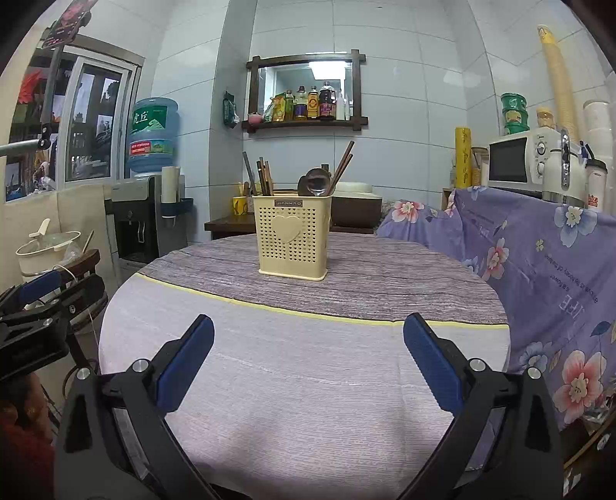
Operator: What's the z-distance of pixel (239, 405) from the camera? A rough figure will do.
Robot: 169mm
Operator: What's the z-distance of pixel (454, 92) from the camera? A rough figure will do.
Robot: 1086mm
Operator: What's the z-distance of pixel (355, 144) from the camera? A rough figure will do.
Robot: 1315mm
